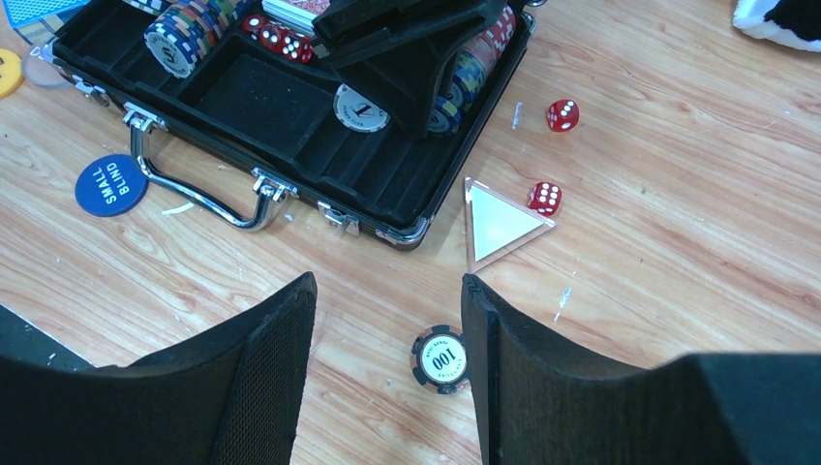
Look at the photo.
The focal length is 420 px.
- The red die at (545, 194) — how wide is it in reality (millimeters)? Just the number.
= 20
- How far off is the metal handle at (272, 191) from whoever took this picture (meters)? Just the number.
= 0.258
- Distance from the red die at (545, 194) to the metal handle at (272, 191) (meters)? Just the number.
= 0.177
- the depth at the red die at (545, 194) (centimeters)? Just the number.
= 27.8
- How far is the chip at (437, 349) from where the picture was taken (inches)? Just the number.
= 9.9
